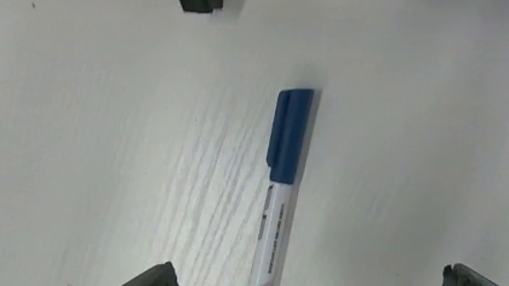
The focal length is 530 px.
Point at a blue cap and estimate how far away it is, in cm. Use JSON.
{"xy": [292, 98], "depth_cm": 21.9}
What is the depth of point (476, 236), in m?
0.219
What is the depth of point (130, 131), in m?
0.239
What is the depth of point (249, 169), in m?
0.232
